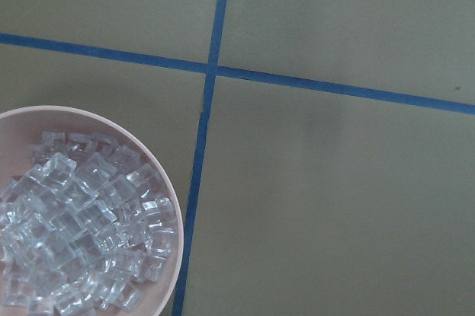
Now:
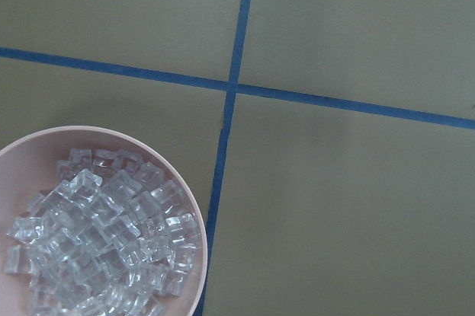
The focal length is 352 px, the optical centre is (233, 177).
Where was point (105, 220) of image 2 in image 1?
[79, 205]
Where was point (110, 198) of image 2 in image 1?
[84, 182]
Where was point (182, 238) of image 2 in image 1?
[159, 223]
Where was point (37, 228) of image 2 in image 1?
[9, 214]
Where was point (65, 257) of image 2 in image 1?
[39, 244]
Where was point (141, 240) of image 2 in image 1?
[117, 225]
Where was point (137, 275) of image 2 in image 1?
[113, 261]
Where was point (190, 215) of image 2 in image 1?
[167, 199]
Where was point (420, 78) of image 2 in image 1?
[403, 59]
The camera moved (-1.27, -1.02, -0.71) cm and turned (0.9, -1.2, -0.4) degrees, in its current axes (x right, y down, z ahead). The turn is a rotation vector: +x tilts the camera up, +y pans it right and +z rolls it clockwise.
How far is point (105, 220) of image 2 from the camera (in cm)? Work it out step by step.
In image 1: (79, 205)
Lens distortion: small
Without the rotation = (79, 205) rotated by (-0.9, 1.2, 0.4) degrees = (87, 209)
Parallax in x = 87 - 105 = -18 px
Pixels from centre = 87 - 233 = -146 px
Depth = (focal length * move right - pixels from centre * move ahead) / parallax = (352 * (-1.27) - (-146) * (-0.71)) / (-18) = (-447.04 - 103.66) / (-18) = -550.7 / (-18) = 30.6 cm
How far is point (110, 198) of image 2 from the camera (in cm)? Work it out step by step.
In image 1: (84, 182)
Lens distortion: small
Without the rotation = (84, 182) rotated by (-0.9, 1.2, 0.4) degrees = (93, 186)
Parallax in x = 93 - 110 = -17 px
Pixels from centre = 93 - 233 = -140 px
Depth = (focal length * move right - pixels from centre * move ahead) / parallax = (352 * (-1.27) - (-140) * (-0.71)) / (-17) = (-447.04 - 99.4) / (-17) = -546.44 / (-17) = 32.1 cm
